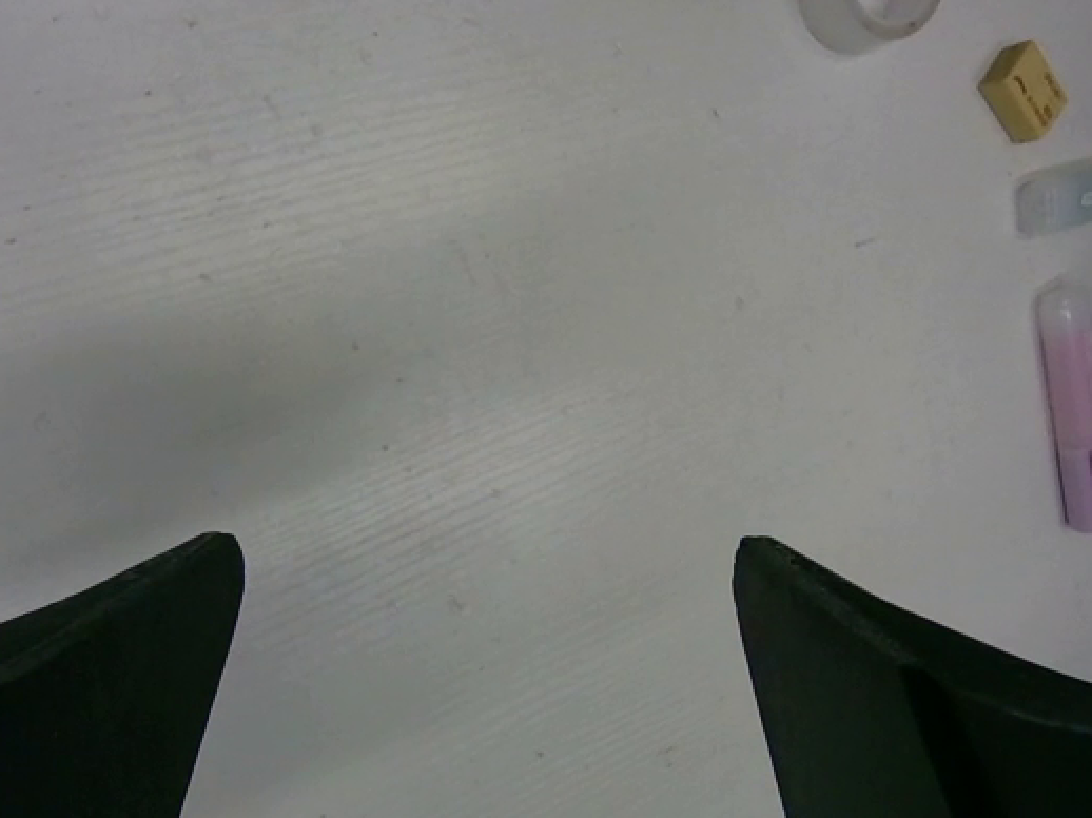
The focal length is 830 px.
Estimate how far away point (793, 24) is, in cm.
28.1
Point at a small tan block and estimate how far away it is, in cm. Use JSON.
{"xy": [1021, 87], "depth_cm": 31.5}
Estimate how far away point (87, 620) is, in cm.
10.0
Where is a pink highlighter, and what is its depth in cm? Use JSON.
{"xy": [1090, 477], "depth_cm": 37.1}
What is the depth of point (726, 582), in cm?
30.8
